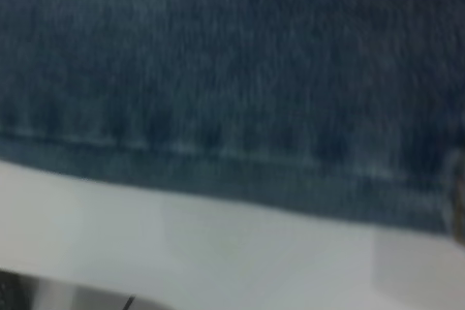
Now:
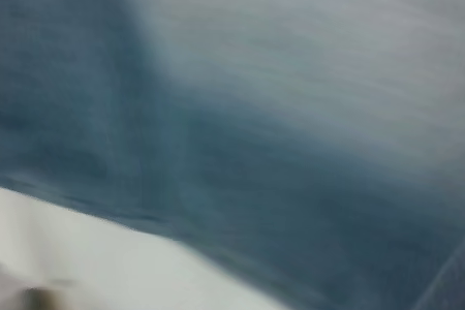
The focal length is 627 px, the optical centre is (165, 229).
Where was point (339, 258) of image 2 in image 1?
[36, 98]
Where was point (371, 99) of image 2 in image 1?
out of view
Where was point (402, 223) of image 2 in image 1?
[76, 37]
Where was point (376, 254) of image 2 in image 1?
[65, 82]
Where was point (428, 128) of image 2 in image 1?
out of view
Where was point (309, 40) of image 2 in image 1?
out of view
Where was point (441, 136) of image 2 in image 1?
out of view
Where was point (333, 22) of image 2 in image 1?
out of view
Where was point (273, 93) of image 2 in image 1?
out of view
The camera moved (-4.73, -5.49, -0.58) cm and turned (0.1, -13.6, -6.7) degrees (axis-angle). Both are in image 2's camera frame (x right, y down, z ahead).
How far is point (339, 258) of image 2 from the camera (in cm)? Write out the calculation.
In image 1: (36, 98)
Lens distortion: small
With the camera's turn undone = (36, 98) rotated by (-0.1, 13.6, 6.7) degrees = (202, 96)
Shift in y = 96 − 258 = -162 px
Pixels from centre = 96 − 229 = -133 px
Depth = (focal length × move down − pixels from centre × move ahead) / shift = (627 × (-5.49) − (-133) × (-0.58)) / (-162) = (-3442.23 − 77.14) / (-162) = -3519.37 / (-162) = 21.7 cm
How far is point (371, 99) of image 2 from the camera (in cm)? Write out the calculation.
In image 1: out of view, so can't triangulate
Estimated depth ≈ 18.2 cm
